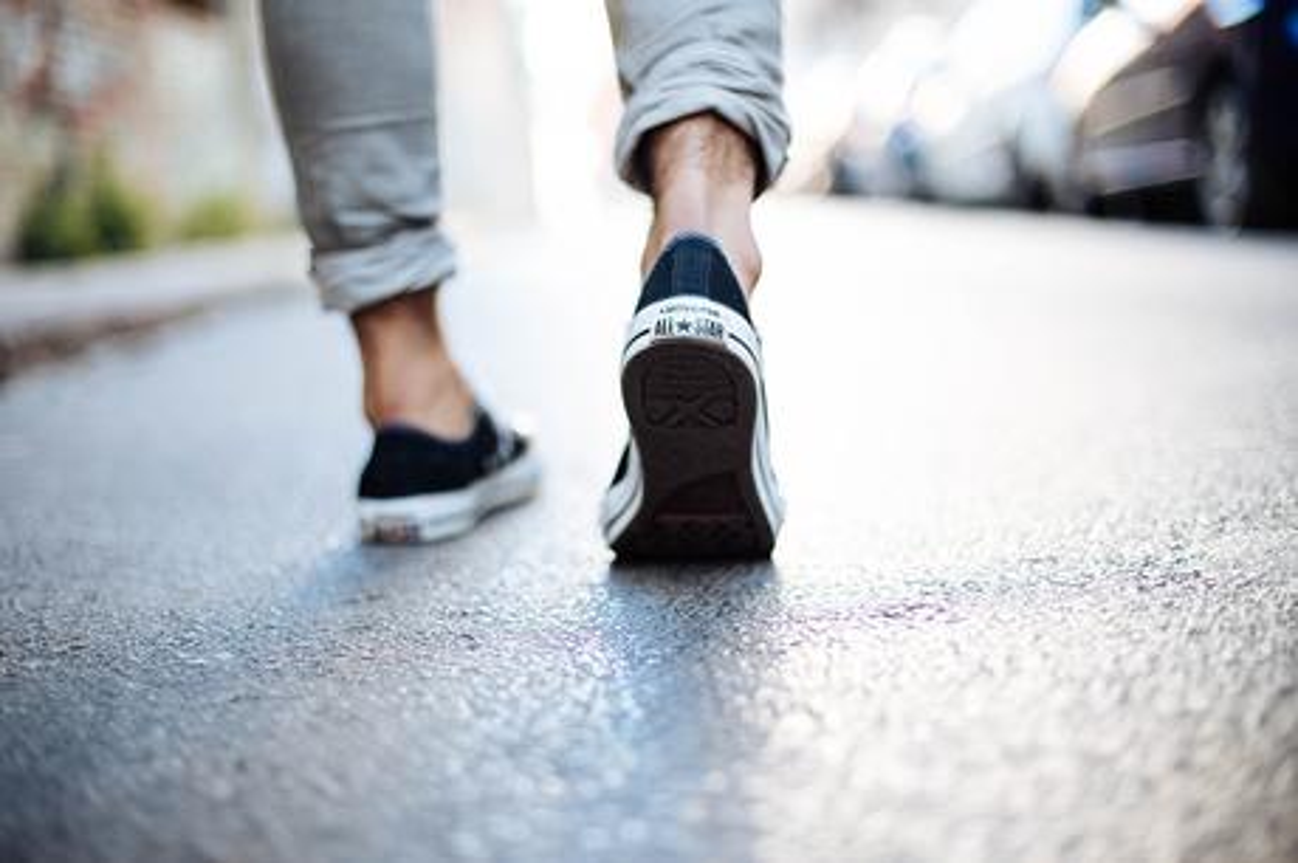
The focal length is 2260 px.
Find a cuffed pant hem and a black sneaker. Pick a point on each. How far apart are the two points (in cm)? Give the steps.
Cuffed pant hem: pixel (704, 100), depth ≈ 137.1 cm
Black sneaker: pixel (692, 418), depth ≈ 130.8 cm
Difference in the image plane ≈ 19.4 cm
Depth difference = 137.1 - 130.8 = 6.3 cm
Distance = √(difference in the image plane² + depth difference²) = √(19.4² + 6.3²) = 20.4 cm
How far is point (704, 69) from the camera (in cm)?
138.7
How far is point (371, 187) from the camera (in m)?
1.558
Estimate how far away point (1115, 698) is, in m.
1.118
